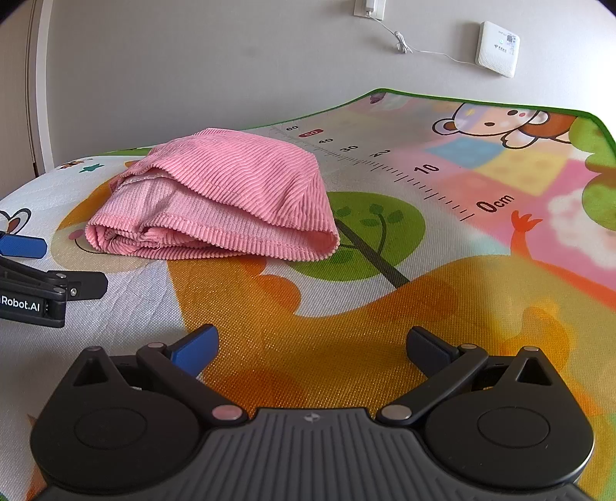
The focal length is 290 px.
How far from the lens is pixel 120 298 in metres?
0.16

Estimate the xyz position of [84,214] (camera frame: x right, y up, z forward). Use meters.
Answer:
(-0.261, 0.054, 0.244)

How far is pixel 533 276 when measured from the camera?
0.511 feet

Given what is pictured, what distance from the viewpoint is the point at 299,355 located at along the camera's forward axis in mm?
149

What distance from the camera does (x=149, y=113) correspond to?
84.1 centimetres

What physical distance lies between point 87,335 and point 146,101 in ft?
3.49

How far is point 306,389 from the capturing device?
0.433 feet

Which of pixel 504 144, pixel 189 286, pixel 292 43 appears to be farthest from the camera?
pixel 292 43

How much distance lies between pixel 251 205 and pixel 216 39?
873 mm

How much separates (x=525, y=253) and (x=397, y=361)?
0.13 metres

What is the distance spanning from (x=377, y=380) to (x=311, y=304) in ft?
0.22

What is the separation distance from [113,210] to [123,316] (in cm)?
9.0

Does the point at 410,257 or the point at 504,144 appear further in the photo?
the point at 504,144

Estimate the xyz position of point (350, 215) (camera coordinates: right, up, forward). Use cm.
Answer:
(3.5, 4.6, 28.3)

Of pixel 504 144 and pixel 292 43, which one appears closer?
pixel 504 144

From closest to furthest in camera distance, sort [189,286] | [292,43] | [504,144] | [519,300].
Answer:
[519,300], [189,286], [504,144], [292,43]

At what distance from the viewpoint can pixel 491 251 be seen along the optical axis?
7.47 inches

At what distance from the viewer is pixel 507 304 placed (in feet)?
0.48

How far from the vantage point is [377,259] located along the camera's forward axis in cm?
21.9

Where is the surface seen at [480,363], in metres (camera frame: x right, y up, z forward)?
(0.051, -0.031, 0.075)

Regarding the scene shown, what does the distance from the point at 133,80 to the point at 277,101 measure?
0.60 meters

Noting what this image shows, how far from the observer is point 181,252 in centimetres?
20.3

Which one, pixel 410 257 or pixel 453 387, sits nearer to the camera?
pixel 453 387
